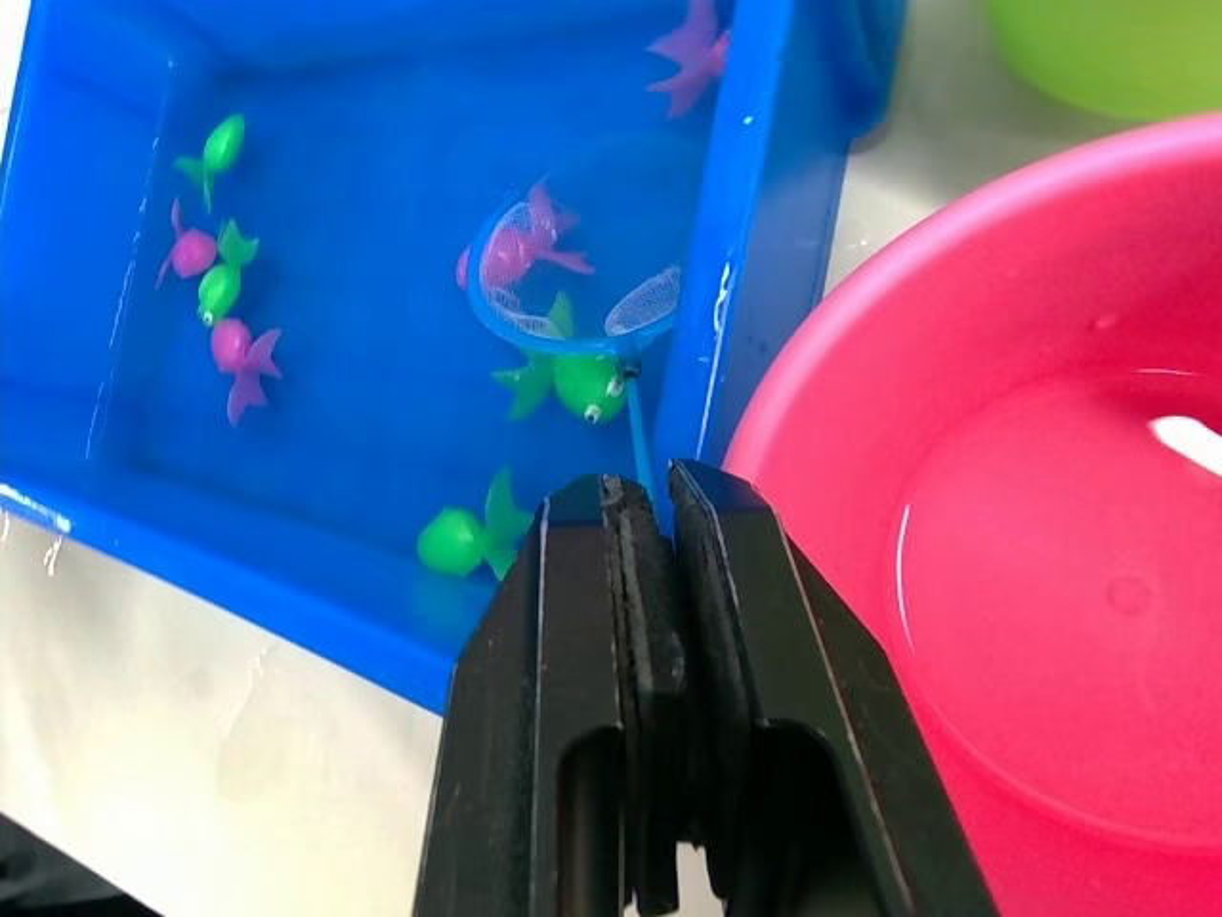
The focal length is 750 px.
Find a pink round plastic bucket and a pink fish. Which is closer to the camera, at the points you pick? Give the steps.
Pink round plastic bucket: pixel (982, 438), depth ≈ 15.1 cm
Pink fish: pixel (239, 358), depth ≈ 26.0 cm
Depths: 15.1 < 26.0
Answer: pink round plastic bucket
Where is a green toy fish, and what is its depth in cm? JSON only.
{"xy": [222, 148], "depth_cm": 27.3}
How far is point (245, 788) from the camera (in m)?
0.254
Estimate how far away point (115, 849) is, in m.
0.289
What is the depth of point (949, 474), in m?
0.153
